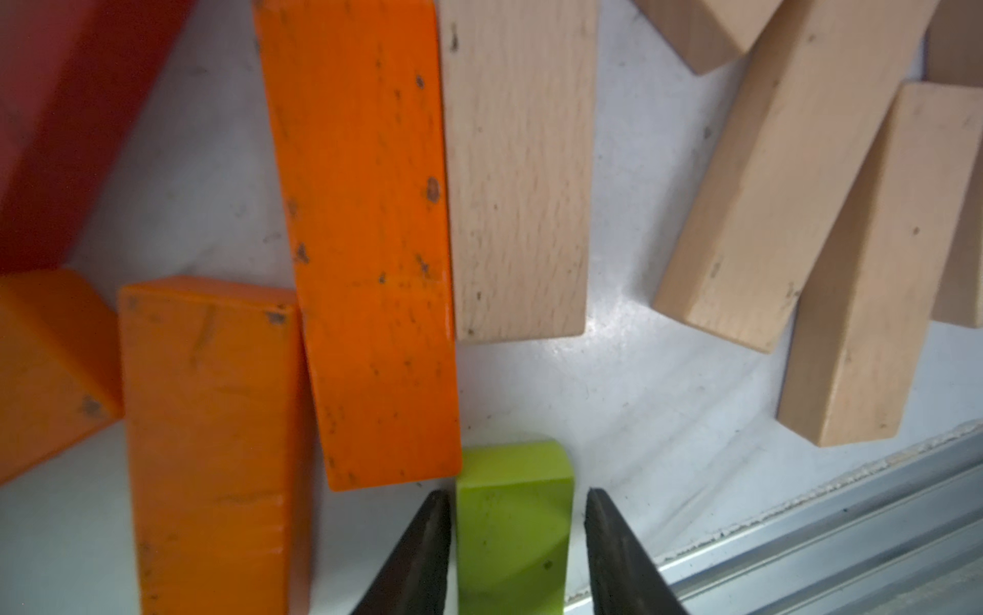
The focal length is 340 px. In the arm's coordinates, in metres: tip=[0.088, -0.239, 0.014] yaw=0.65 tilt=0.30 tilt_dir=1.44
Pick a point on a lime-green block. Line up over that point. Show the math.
Lime-green block: pixel (513, 537)
Spot straight below the gripper: (508, 504)
Offset right in the image ≈ -0.002 m
Offset up in the image ≈ 0.004 m
Image right, in the arm's axes = (cos(yaw), sin(yaw)) = (cos(0.65), sin(0.65)) = (0.796, 0.605)
Image up, in the arm's axes = (-sin(yaw), cos(yaw)) = (-0.605, 0.796)
Move = offset right × image right + offset up × image up = -0.002 × (0.796, 0.605) + 0.004 × (-0.605, 0.796) = (-0.004, 0.002) m
New position = tip + move = (0.088, -0.239) + (-0.004, 0.002) = (0.084, -0.237) m
Length of the move = √((-0.004)² + 0.002²) = 0.004 m
Lined up before the move (within 0.02 m)? 0.004 < 0.02, so yes
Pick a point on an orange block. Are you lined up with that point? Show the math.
Orange block: pixel (372, 239)
Spot straight below the gripper: (508, 504)
Offset right in the image ≈ -0.028 m
Offset up in the image ≈ 0.069 m
Image right, in the arm's axes = (cos(yaw), sin(yaw)) = (cos(0.65), sin(0.65)) = (0.796, 0.605)
Image up, in the arm's axes = (-sin(yaw), cos(yaw)) = (-0.605, 0.796)
Move = offset right × image right + offset up × image up = -0.028 × (0.796, 0.605) + 0.069 × (-0.605, 0.796) = (-0.064, 0.038) m
New position = tip + move = (0.088, -0.239) + (-0.064, 0.038) = (0.024, -0.201) m
Length of the move = √((-0.064)² + 0.038²) = 0.074 m
Lined up (within 0.02 m)? 0.074 ≥ 0.02, so no
